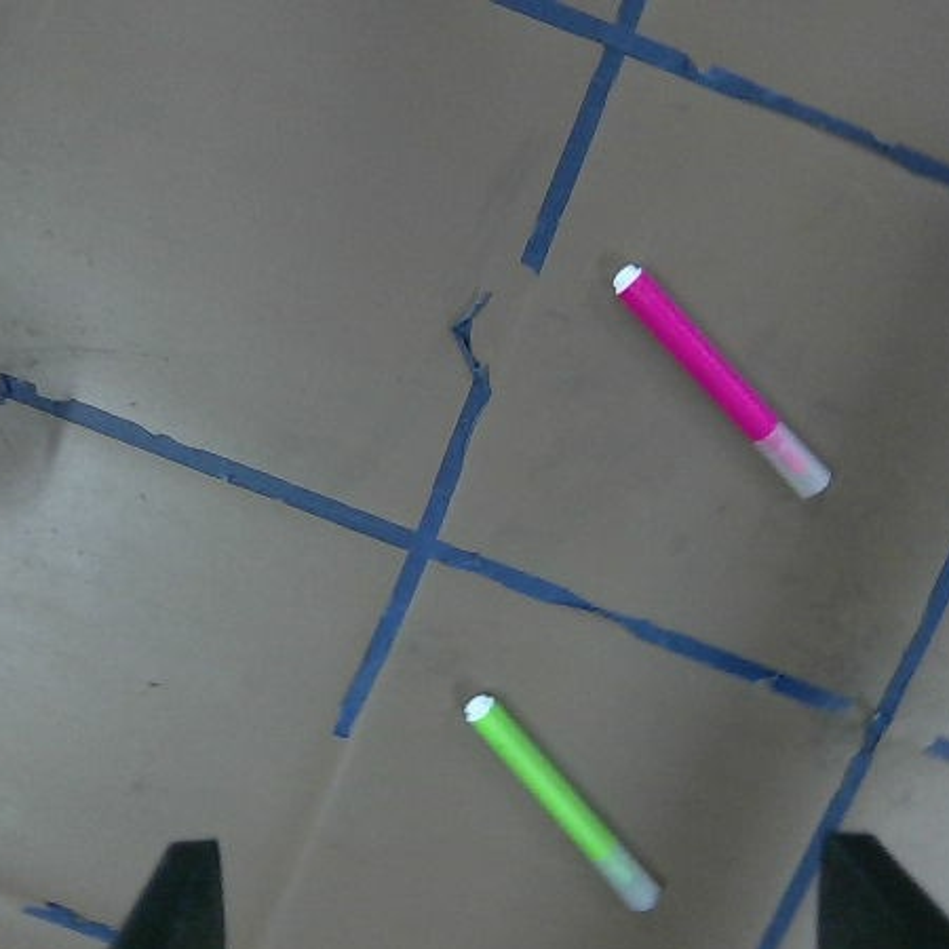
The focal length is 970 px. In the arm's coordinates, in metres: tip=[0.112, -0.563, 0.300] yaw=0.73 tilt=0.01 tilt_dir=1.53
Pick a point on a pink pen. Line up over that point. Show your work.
Pink pen: at (642, 294)
Spot straight below the gripper: (466, 576)
Error right in the picture: about 0.079 m
Error up in the picture: about 0.127 m
Picture right, in the arm's axes = (cos(yaw), sin(yaw)) = (cos(0.73), sin(0.73)) = (0.745, 0.667)
Picture up, in the arm's axes = (-sin(yaw), cos(yaw)) = (-0.667, 0.745)
Move = error right * picture right + error up * picture up = 0.079 * (0.745, 0.667) + 0.127 * (-0.667, 0.745) = (-0.026, 0.147) m
Target = tip + move = (0.112, -0.563) + (-0.026, 0.147) = (0.086, -0.416) m
Distance to move = sqrt((-0.026)^2 + 0.147^2) = 0.149 m
Already lined up (within 0.02 m)? 0.149 >= 0.02, so no
